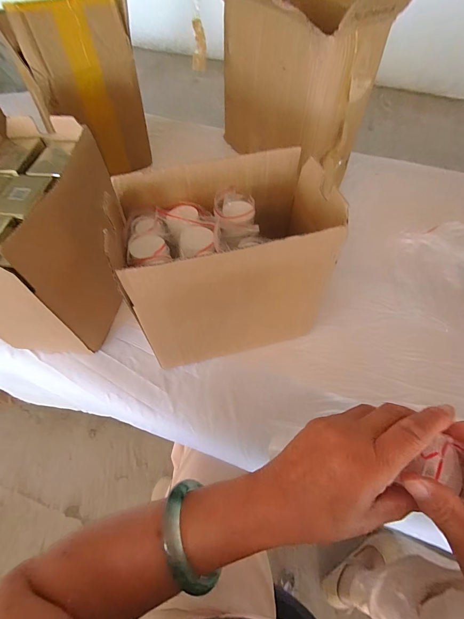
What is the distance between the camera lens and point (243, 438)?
39.8 centimetres

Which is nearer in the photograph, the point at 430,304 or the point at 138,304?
the point at 138,304

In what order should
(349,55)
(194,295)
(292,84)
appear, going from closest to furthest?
1. (194,295)
2. (349,55)
3. (292,84)

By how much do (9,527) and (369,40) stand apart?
1327mm

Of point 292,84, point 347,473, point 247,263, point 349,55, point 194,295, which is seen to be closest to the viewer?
point 347,473

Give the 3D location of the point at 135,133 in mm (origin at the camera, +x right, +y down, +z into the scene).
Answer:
(-211, -383, 671)

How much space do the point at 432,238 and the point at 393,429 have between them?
503mm

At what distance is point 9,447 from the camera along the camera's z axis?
935mm

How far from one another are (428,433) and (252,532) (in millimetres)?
134

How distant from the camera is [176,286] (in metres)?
0.303

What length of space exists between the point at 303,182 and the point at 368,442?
0.306m

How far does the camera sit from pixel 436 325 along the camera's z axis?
47.9 centimetres

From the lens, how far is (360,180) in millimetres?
715

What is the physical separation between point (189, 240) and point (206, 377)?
200 millimetres

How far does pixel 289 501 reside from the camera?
0.207 m

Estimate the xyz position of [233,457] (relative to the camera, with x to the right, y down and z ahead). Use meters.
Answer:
(0.002, 0.189, 0.392)

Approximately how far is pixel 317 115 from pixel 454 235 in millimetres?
332

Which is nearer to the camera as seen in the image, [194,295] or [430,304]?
[194,295]

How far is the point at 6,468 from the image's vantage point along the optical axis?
0.905 m

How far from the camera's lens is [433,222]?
632 mm

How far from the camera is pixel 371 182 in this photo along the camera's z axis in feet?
2.343

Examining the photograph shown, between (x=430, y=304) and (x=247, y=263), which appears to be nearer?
(x=247, y=263)

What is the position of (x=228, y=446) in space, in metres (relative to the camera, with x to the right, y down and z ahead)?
(-0.004, 0.178, 0.399)
